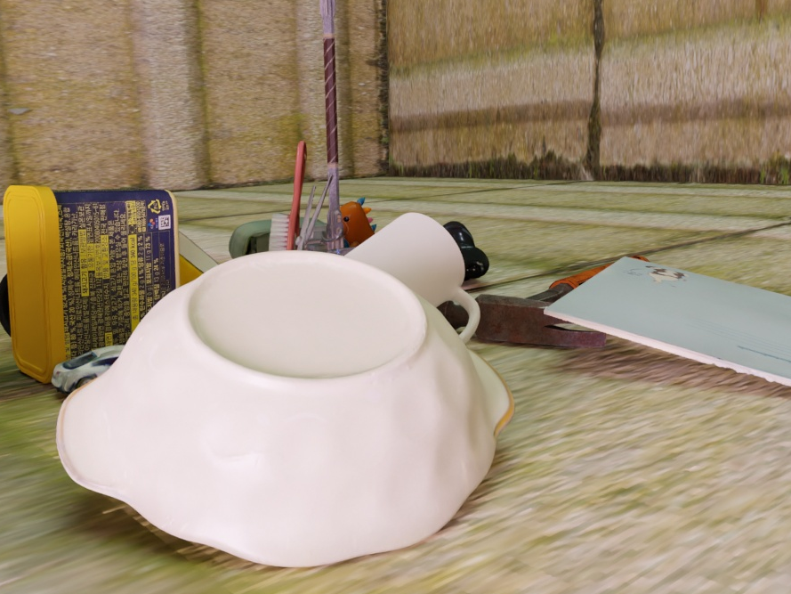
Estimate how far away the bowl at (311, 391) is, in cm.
37.7
